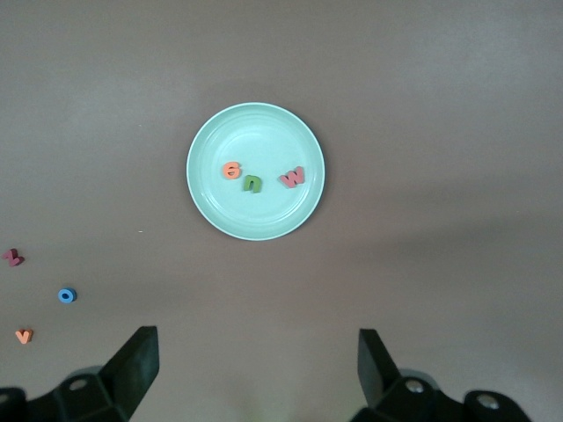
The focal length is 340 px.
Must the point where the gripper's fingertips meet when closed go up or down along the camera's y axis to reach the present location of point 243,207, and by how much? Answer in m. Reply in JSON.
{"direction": "up", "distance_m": 0.067}

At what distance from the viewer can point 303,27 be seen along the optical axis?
46.6 centimetres

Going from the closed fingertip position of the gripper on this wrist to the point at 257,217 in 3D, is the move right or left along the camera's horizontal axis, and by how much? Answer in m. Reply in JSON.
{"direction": "left", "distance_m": 0.030}

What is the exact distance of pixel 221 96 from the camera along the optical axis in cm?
48.8

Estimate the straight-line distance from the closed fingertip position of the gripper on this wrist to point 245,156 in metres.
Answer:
0.371

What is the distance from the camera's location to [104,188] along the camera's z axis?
522mm

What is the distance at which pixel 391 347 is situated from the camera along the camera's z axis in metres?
0.577

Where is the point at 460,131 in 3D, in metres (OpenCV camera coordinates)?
(0.258, -0.119, 0.494)

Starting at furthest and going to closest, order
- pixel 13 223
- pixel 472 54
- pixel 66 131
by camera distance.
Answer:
pixel 13 223 → pixel 66 131 → pixel 472 54

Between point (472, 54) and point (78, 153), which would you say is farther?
point (78, 153)

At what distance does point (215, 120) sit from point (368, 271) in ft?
1.080

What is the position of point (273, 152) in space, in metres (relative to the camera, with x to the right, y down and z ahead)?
(-0.016, -0.088, 0.501)

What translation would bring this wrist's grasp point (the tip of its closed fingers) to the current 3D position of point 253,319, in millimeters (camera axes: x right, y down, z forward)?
(-39, 120, 406)

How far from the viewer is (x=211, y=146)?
0.496m

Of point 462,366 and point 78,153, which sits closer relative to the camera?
point 78,153

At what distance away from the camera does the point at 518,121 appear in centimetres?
49.0

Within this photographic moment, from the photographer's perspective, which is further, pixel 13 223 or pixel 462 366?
pixel 462 366

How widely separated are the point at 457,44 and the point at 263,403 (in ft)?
2.156

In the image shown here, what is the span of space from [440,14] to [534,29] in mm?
131

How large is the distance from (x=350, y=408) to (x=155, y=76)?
25.13 inches

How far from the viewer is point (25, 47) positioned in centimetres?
47.7

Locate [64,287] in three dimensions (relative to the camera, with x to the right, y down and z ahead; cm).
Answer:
(-36.5, 12.6, 56.2)

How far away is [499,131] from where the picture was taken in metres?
0.493

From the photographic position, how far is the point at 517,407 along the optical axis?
9.5 centimetres

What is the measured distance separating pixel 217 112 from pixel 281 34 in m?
0.140

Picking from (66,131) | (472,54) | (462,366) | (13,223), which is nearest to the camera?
(472,54)

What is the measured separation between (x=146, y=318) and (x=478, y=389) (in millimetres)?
589
